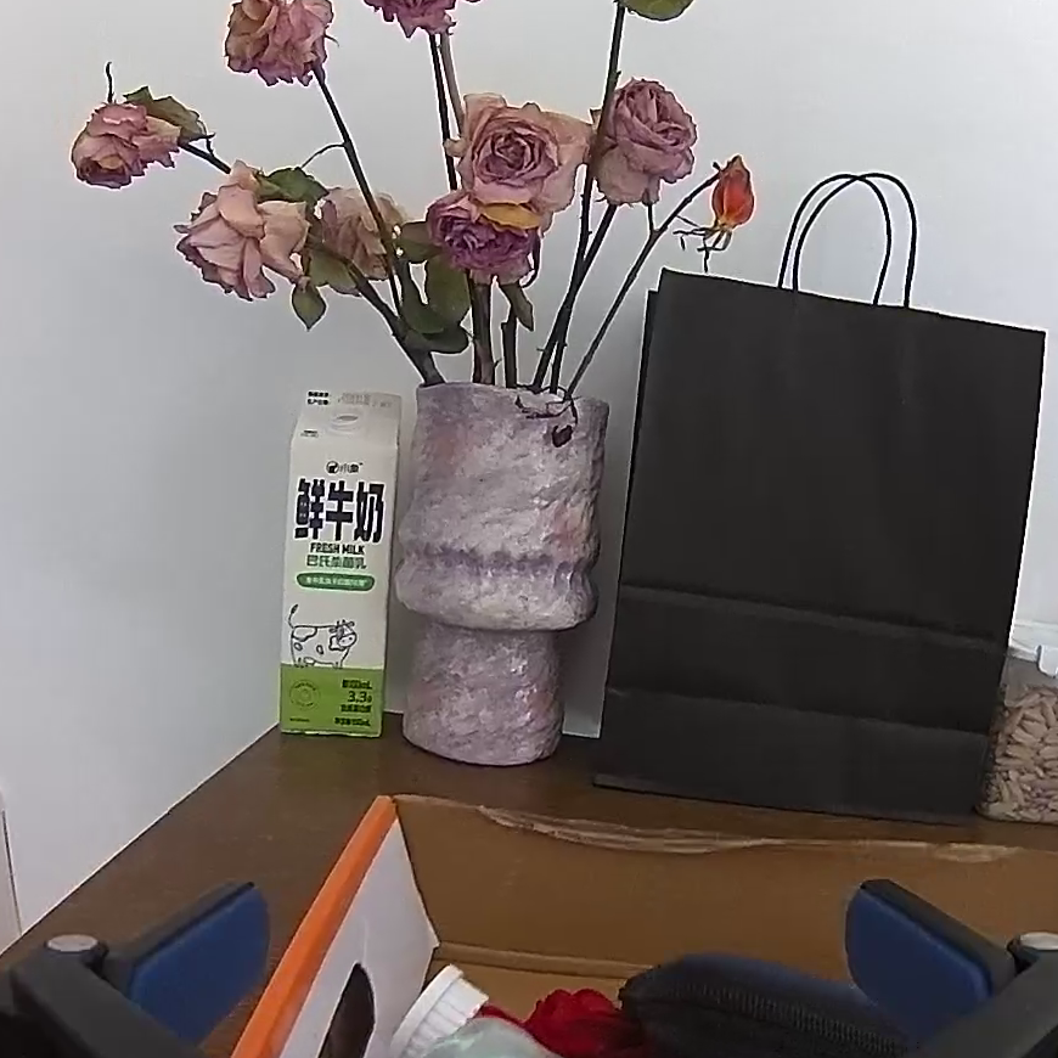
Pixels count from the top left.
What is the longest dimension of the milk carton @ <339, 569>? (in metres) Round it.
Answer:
About 0.24 m
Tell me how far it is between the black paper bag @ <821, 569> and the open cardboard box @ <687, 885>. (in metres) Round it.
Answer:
About 0.27 m
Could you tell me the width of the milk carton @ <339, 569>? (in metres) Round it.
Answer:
About 0.07 m
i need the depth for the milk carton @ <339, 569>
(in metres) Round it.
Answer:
About 0.59 m
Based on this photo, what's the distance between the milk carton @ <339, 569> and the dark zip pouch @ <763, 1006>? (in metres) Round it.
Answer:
About 0.46 m
